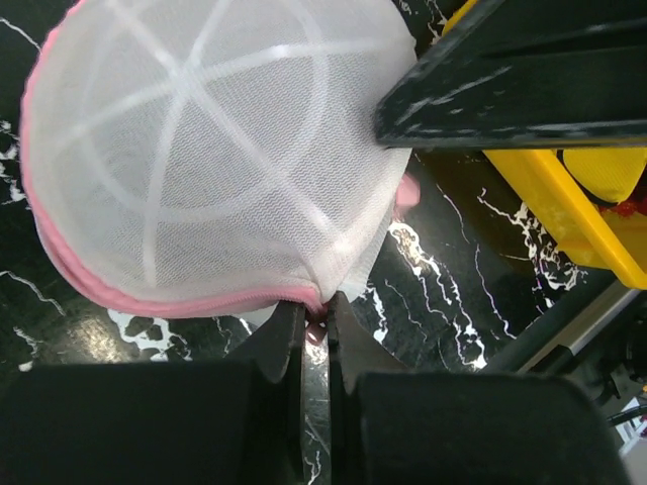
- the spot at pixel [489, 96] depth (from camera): 102 mm
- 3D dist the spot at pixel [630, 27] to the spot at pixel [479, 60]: 31 mm
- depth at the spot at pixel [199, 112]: 122 mm
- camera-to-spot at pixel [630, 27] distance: 87 mm
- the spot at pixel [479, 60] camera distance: 102 mm
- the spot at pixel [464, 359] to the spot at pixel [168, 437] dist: 314 mm
